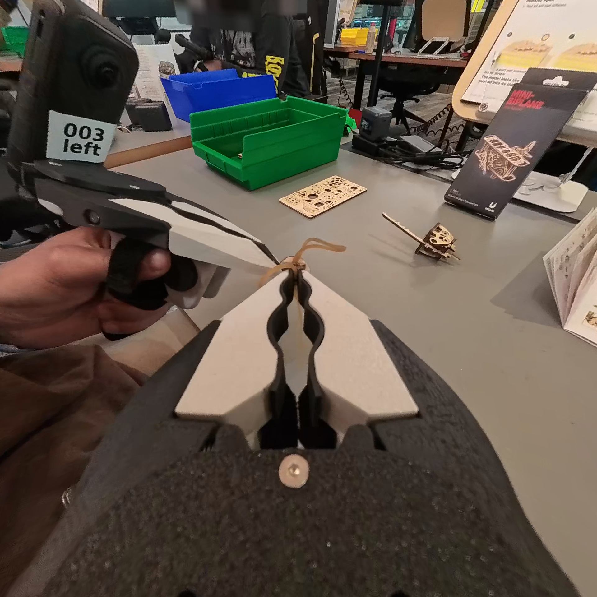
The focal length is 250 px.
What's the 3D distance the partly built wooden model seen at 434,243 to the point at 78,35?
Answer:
approximately 36.2 cm
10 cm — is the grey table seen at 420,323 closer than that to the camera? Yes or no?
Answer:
no
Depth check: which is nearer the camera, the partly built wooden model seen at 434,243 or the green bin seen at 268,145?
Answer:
the partly built wooden model
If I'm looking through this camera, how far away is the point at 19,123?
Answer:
approximately 14.5 cm
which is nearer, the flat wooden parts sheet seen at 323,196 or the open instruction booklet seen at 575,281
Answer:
the open instruction booklet
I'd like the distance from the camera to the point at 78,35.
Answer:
approximately 12.8 cm
